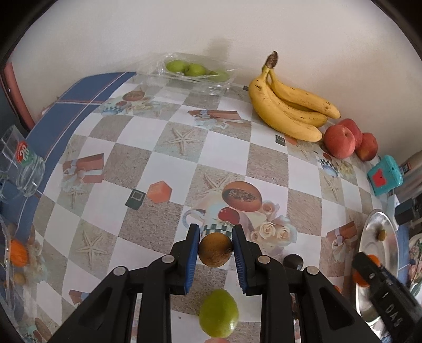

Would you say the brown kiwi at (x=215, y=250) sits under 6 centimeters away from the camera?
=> no
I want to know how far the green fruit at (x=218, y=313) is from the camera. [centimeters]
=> 11.4
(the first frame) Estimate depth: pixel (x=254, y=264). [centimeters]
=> 7.4
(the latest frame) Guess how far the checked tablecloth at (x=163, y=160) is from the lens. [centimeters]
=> 21.1
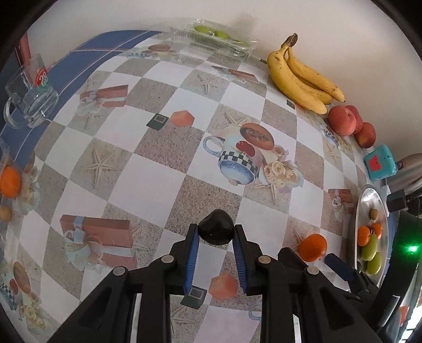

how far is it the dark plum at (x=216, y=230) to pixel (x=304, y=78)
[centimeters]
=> 37.6
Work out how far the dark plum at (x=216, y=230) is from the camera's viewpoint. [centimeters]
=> 10.7
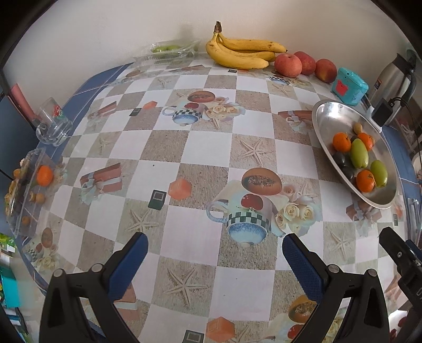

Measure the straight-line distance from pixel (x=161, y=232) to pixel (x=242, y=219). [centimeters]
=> 9.7
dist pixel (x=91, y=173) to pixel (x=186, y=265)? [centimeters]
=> 21.9
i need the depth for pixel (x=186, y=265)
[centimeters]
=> 16.3
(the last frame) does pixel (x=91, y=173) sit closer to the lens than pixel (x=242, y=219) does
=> no
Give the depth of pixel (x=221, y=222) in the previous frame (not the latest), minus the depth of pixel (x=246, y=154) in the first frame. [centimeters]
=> -12.5
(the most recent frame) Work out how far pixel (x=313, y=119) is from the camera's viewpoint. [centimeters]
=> 20.8
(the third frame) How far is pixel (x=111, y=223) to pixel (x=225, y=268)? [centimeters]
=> 15.9
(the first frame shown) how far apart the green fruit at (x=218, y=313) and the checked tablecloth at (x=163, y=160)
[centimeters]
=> 19.2
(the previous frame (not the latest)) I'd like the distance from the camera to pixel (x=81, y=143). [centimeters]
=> 15.1
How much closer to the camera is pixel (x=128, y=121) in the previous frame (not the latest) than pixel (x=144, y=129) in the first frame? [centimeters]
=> 5.3
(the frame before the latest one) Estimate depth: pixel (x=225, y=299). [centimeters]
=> 13.7
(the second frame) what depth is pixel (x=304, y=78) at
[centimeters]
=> 26.6
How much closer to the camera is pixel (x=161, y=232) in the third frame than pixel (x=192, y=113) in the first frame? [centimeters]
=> 8.2
